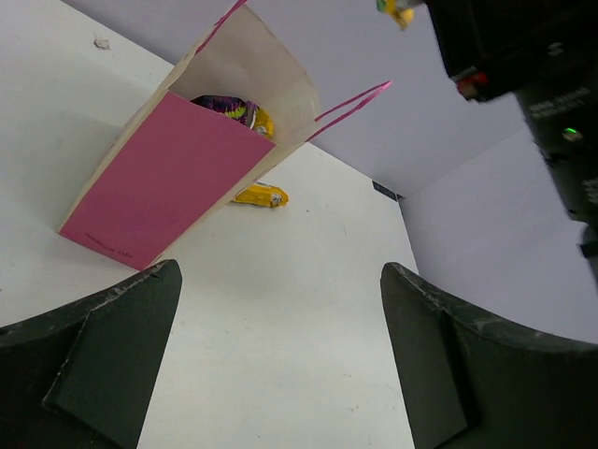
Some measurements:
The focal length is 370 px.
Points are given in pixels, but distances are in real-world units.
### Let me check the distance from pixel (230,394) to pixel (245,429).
5 cm

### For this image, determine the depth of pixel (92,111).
53 cm

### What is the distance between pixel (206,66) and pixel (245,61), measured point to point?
5 cm

